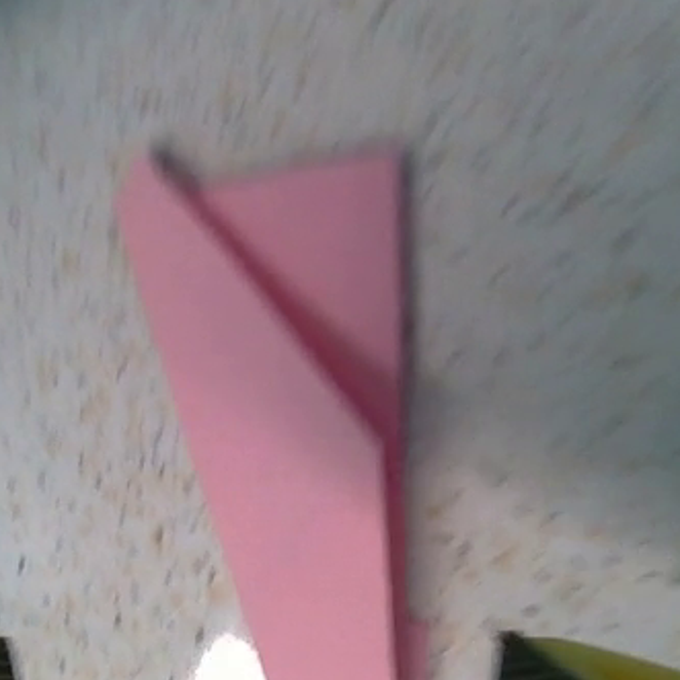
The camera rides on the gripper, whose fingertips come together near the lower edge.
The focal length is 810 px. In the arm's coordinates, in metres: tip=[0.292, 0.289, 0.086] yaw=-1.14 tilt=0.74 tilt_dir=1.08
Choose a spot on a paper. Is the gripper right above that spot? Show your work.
Paper: at (270, 278)
Where the gripper would land: (449, 587)
Error right in the picture ≈ -0.039 m
Error up in the picture ≈ 0.068 m
Picture right, in the arm's axes = (cos(yaw), sin(yaw)) = (cos(-1.14), sin(-1.14)) = (0.418, -0.909)
Picture up, in the arm's axes = (-sin(yaw), cos(yaw)) = (0.909, 0.418)
Move = error right × picture right + error up × picture up = -0.039 × (0.418, -0.909) + 0.068 × (0.909, 0.418) = (0.046, 0.064) m
New position = tip + move = (0.292, 0.289) + (0.046, 0.064) = (0.338, 0.353) m
Distance to move = √(0.046² + 0.064²) = 0.079 m
Lined up (within 0.02 m)? 0.079 ≥ 0.02, so no
